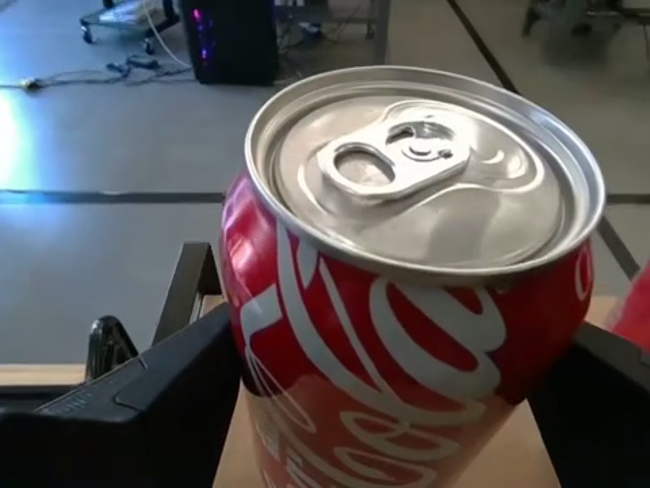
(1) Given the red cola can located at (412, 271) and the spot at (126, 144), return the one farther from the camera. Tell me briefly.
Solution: Probably the spot at (126, 144).
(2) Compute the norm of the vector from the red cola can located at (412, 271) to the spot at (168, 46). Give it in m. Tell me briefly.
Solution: Somewhere around 3.38 m.
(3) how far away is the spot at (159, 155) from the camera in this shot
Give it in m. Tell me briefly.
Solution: Roughly 2.11 m from the viewpoint.
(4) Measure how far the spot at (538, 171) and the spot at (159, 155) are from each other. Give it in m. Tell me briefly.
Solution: 2.23 m or so.
